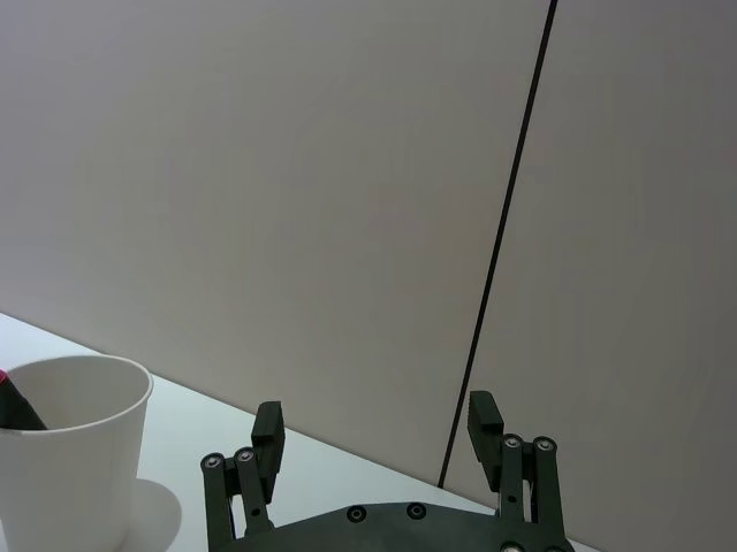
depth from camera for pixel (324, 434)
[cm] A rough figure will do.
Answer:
45
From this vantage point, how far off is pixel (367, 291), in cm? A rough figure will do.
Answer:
39
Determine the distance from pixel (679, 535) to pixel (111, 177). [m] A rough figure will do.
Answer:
0.60
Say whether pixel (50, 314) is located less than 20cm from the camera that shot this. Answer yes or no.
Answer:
no
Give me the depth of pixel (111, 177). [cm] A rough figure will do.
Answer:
48
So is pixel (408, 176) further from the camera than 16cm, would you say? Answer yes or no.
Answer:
yes
